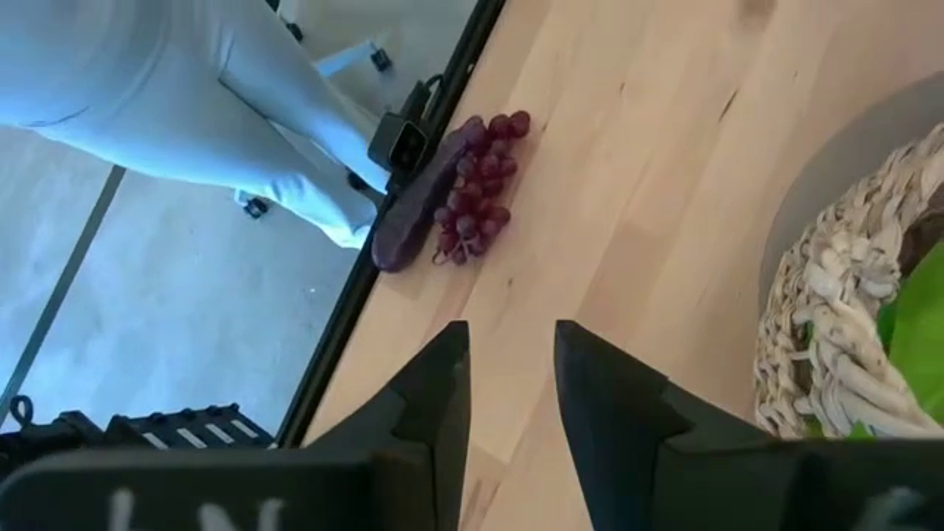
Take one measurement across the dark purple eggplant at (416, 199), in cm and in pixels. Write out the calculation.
Actual size ≈ 14.8 cm
Edges: (379, 269), (456, 128)
Size in pixels = sqrt((456 - 379)^2 + (269 - 128)^2) = 161 px
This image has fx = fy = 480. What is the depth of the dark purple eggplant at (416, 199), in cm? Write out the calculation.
Distance from the camera = focal length * actual size / size in pixels = 480 * 14.8 / 161 = 44.1 cm
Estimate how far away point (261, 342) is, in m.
1.505
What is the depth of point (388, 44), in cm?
160.8
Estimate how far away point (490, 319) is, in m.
0.424
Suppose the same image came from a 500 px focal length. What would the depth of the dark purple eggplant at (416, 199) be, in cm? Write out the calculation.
Distance from the camera = focal length * actual size / size in pixels = 500 * 14.8 / 161 = 46.0 cm
